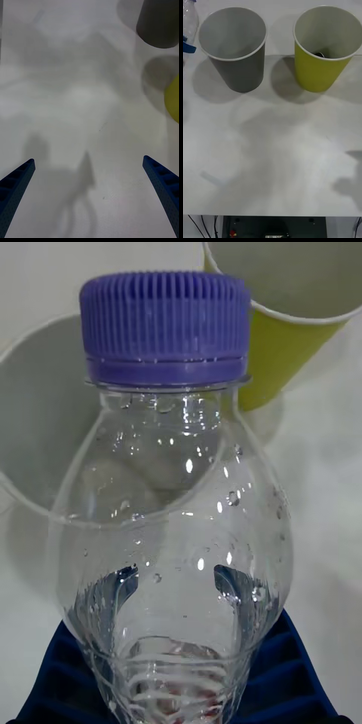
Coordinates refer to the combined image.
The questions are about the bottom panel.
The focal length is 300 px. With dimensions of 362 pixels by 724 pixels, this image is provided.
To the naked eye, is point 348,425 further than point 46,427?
Yes

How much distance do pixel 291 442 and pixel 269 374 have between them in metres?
0.155

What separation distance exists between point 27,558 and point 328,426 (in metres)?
0.542

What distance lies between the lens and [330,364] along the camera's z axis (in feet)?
1.856

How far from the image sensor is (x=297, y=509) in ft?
1.589

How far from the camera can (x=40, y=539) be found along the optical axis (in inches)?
17.05

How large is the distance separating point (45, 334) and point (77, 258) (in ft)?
1.374

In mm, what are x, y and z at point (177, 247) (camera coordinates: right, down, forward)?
(-5, -474, 586)

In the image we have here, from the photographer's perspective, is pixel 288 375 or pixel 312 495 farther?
pixel 312 495

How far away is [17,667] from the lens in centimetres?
39.1

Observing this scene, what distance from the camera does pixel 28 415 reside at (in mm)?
293

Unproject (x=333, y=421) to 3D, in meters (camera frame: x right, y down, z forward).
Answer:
(0.278, -0.114, 0.534)

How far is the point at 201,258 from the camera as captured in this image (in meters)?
0.586

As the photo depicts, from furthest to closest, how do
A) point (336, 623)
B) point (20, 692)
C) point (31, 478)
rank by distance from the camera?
point (336, 623) → point (20, 692) → point (31, 478)

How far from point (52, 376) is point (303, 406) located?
425mm

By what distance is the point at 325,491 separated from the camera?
19.56 inches

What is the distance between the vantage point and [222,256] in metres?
0.388

